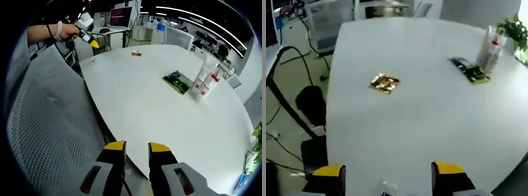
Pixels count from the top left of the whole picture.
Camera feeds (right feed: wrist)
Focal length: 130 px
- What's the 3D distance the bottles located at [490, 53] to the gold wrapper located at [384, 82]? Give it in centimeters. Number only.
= 39.0
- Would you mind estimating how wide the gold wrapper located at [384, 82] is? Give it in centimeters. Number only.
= 6.5
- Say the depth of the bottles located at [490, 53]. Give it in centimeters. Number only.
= 32.5
